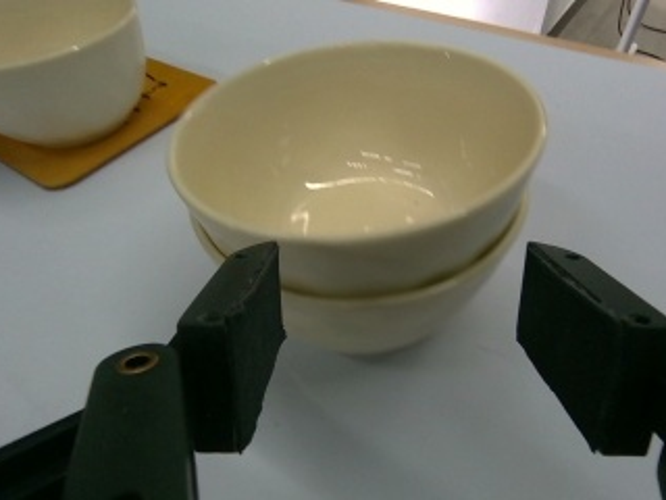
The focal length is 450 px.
Depth reading at the spot at pixel <494, 348>, in millimetres? Reply in plain English.
The depth is 185 millimeters.
Please compute the straight-line distance between the square wooden coaster @ <75, 146> and the spot at pixel <646, 403>. Give it in millimetres. Reply in plain English.
Approximately 323 millimeters.
how far away is the square wooden coaster @ <75, 146> from the camera in this shot
Give it in millimetres. Reply in plain English.
Its depth is about 296 millimeters.
Determine whether the spot at pixel <550, 188> is positioned at a distance of less than 400 millimeters from the camera. Return a boolean.
true
Now determine: the spot at pixel <535, 186> or the spot at pixel <615, 53>, which is farther from the camera? Reply in plain English.
The spot at pixel <615, 53>, by depth.
Is the spot at pixel <367, 382> nearer than 330 millimeters to the camera or not? Return a boolean.
true
For the spot at pixel <538, 415> and the spot at pixel <646, 403>, which is farther from the camera? Reply in plain English.
Farther: the spot at pixel <538, 415>
